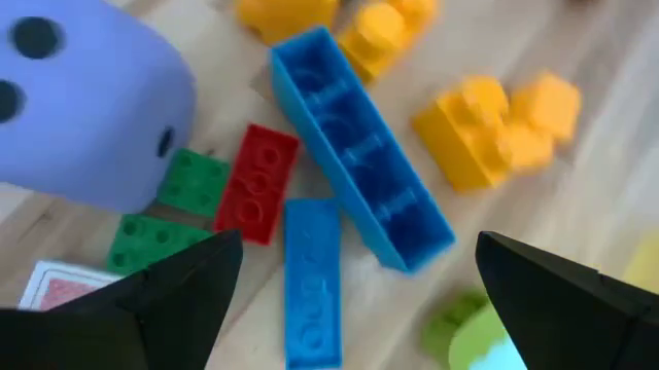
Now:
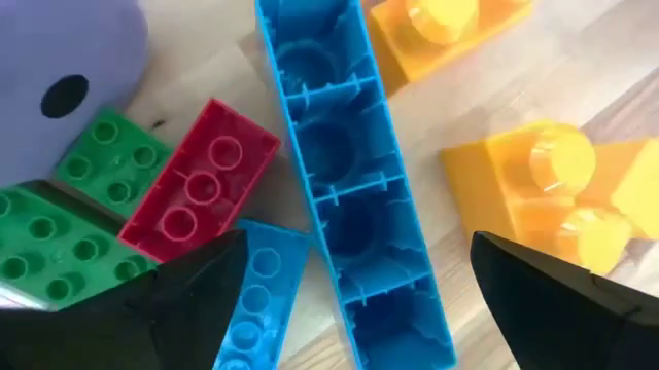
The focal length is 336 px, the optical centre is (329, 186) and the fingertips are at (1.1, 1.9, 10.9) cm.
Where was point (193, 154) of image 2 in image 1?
[246, 163]
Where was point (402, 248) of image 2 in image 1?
[403, 179]
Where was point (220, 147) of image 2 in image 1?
[263, 153]
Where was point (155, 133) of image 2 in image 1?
[212, 158]
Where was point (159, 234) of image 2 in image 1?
[238, 221]
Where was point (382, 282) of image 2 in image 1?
[396, 202]
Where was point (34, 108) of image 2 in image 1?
[153, 152]
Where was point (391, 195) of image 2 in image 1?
[386, 148]
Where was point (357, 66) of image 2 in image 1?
[341, 74]
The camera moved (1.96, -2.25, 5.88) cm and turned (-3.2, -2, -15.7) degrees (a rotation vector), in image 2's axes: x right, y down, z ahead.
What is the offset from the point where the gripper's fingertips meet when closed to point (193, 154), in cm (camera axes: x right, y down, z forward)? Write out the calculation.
Match in image 1: (246, 163)
Lens distortion: small
With the camera's turn undone = (246, 163) rotated by (3.2, 2, 15.7) degrees = (269, 124)
Parallax in x = 269 - 193 = 76 px
Pixels from centre = 269 - 329 = -60 px
Depth = (focal length · move right - pixels from centre · move ahead) / parallax = (336 · 1.96 - (-60) · 5.88) / 76 = (658.56 - (-352.8)) / 76 = 1011.36 / 76 = 13.3 cm
Right of the camera = (x - centre x) · depth / focal length = (193 - 329) · 13.3 / 336 = -5.4 cm
Down from the camera = (y - centre y) · depth / focal length = (154 - 186) · 13.3 / 336 = -1.3 cm
Offset = (right, down, depth) - fingertips = (-5.4, -1.3, 13.3) - (1.1, 1.9, 10.9) = (-6.5, -3.2, 2.4) cm
Between the fingers? no
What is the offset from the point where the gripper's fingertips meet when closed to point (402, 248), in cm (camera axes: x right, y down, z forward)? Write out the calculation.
Match in image 1: (403, 179)
Lens distortion: small
With the camera's turn undone = (403, 179) rotated by (3.2, 2, 15.7) degrees = (417, 182)
Parallax in y = 182 - 248 = -66 px
Pixels from centre = 182 - 186 = -4 px
Depth = (focal length · move down - pixels from centre · move ahead) / parallax = (336 · (-2.25) - (-4) · 5.88) / (-66) = (-756 - (-23.52)) / (-66) = -732.48 / (-66) = 11.1 cm
Right of the camera = (x - centre x) · depth / focal length = (402 - 329) · 11.1 / 336 = 2.4 cm
Down from the camera = (y - centre y) · depth / focal length = (248 - 186) · 11.1 / 336 = 2.0 cm
Offset = (right, down, depth) - fingertips = (2.4, 2.0, 11.1) - (1.1, 1.9, 10.9) = (1.3, 0.1, 0.2) cm
Between the fingers? yes
